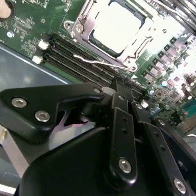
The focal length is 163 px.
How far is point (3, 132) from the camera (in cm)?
7.2
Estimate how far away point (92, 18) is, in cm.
17.1
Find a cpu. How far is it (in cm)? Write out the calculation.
Pixel: (114, 24)
Edges: (105, 46), (129, 11)
Apparent size = √((129 − 105)² + (46 − 11)²) = 42 px
Actual size ≈ 4.3 cm
Distance from the camera = focal length × actual size / apparent size = 163 × 4.3 / 42 = 16.7 cm
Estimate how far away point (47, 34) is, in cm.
17.3
